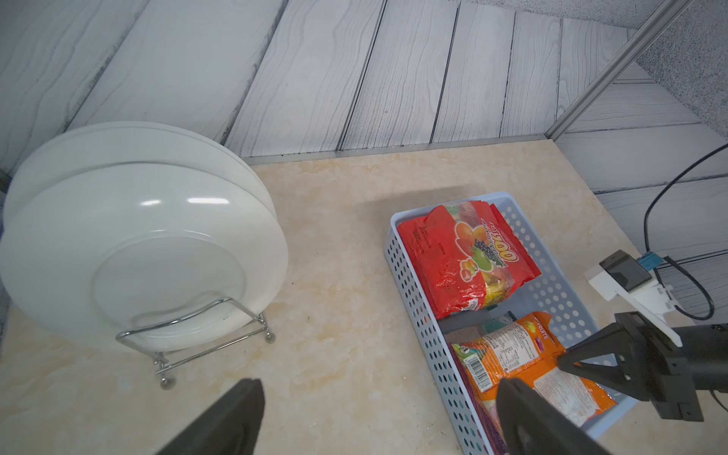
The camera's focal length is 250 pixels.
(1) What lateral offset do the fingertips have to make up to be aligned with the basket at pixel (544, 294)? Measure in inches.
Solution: 11.4 inches right
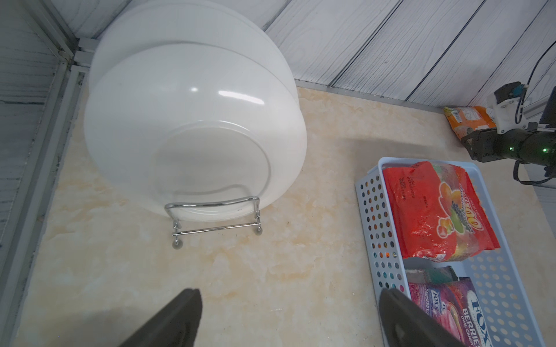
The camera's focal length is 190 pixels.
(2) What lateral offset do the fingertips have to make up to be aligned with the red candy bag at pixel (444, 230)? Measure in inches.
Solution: 8.9 inches right
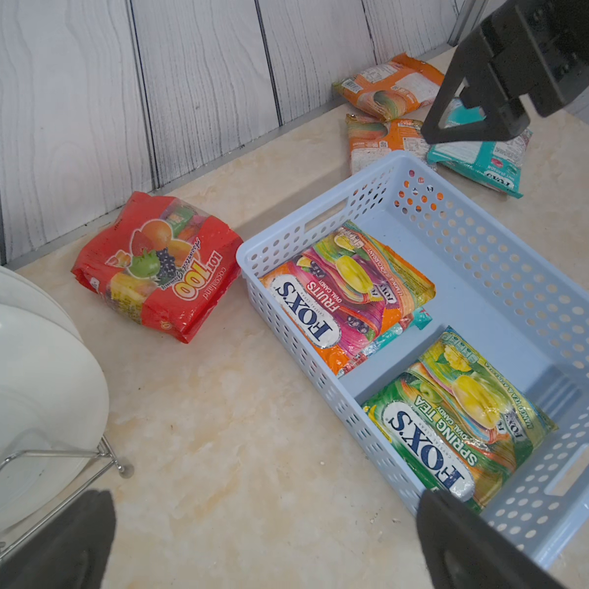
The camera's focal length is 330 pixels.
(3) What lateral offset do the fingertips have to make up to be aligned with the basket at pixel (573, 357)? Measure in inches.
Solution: 13.0 inches right
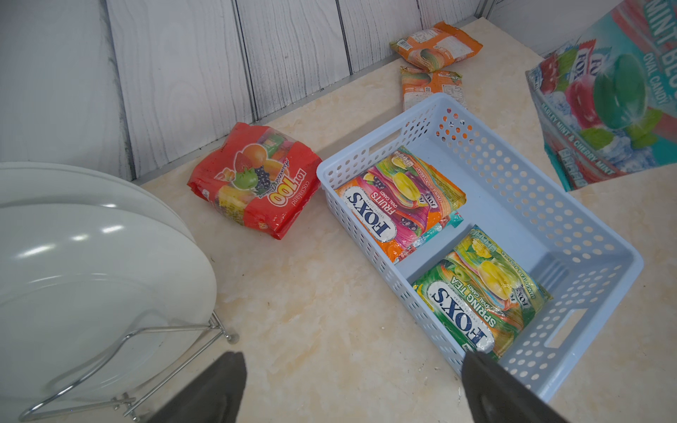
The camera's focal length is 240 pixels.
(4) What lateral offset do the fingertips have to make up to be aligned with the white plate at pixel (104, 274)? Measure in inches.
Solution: 7.0 inches left
